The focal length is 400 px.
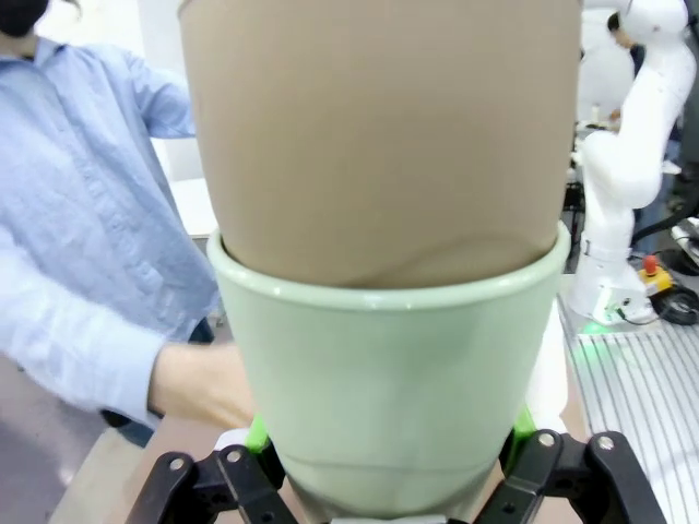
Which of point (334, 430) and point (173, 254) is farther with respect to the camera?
point (173, 254)

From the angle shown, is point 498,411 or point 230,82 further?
point 498,411

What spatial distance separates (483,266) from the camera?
63mm

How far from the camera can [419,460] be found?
78 millimetres

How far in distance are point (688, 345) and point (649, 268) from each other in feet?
0.73

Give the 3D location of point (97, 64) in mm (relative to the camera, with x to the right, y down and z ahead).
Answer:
(-443, -357, 527)

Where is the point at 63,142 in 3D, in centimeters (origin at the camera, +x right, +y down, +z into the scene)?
(-46.7, -20.6, 50.3)

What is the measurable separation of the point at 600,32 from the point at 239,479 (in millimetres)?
3299

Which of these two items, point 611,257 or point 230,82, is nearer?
point 230,82

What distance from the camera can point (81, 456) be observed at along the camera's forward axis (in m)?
1.49

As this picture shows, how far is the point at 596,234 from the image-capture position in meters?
0.72

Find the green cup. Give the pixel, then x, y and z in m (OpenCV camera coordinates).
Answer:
(393, 405), at (0.008, 0.025, 0.070)

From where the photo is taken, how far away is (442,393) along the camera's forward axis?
69mm

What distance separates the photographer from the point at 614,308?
75.0 centimetres

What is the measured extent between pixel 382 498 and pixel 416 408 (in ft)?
0.11

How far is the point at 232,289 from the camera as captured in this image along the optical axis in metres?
0.07

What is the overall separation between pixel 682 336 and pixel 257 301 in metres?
1.01

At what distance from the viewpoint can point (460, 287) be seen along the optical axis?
0.06 m
